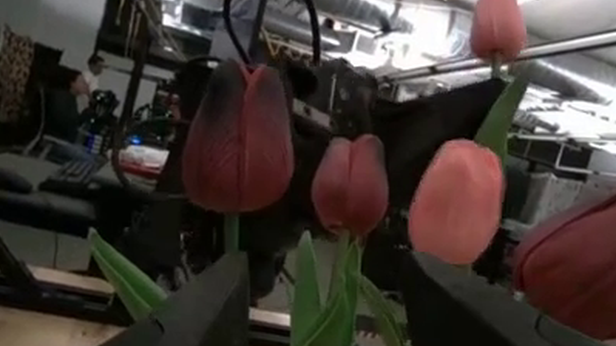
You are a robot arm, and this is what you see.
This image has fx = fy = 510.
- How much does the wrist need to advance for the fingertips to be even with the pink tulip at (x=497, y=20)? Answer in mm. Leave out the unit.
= 191
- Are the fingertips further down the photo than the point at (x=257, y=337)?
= No.
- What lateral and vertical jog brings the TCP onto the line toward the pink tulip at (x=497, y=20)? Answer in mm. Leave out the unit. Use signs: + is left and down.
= -105, -44
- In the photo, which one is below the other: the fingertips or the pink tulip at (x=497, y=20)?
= The fingertips.
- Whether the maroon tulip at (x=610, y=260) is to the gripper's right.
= Yes.
